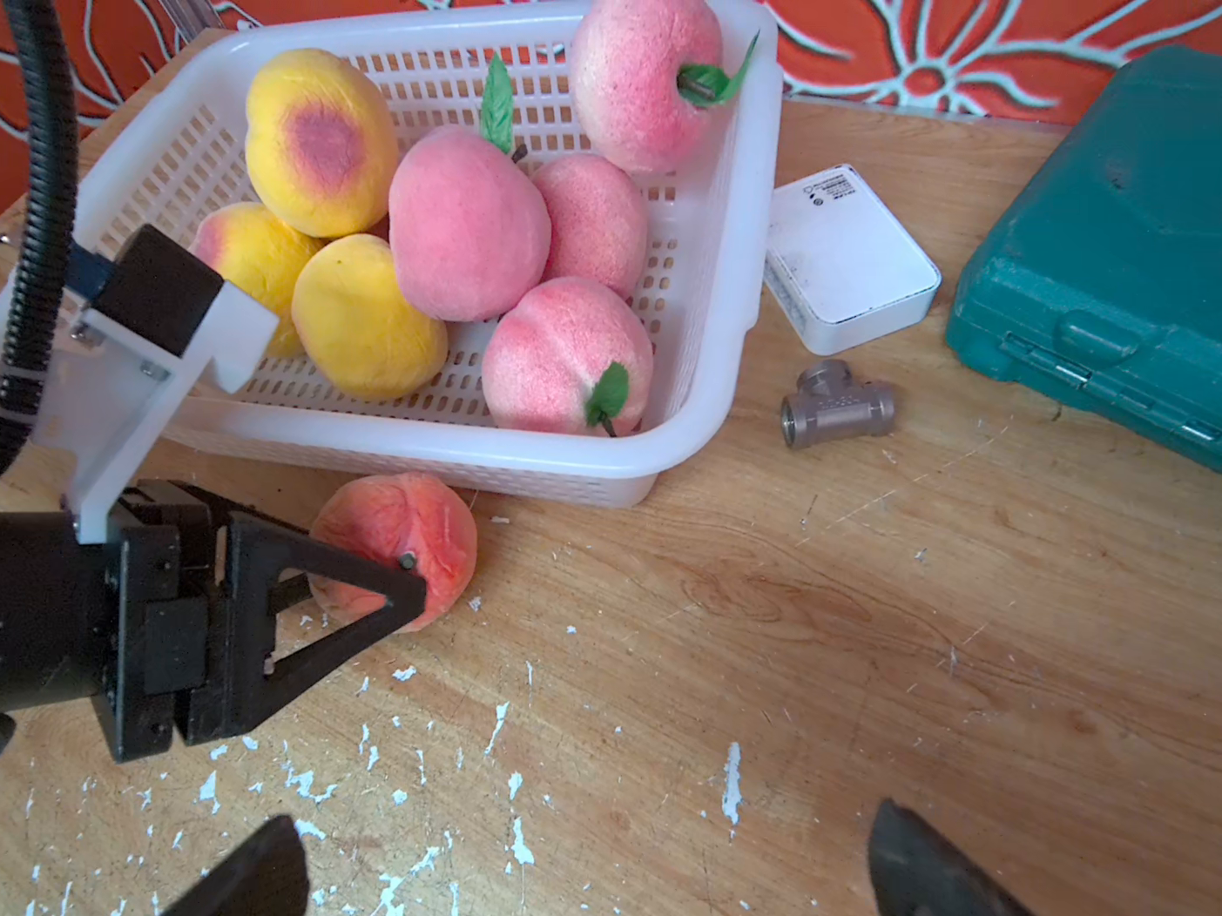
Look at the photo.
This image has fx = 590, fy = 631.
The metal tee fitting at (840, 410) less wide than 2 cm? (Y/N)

N

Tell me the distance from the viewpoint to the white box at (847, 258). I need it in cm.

31.8

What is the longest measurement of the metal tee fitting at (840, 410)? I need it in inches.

2.1

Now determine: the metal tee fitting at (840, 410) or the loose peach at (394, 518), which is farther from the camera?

metal tee fitting

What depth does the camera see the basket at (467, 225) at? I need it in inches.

9.7

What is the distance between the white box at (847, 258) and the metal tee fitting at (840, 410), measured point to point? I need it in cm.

9.5

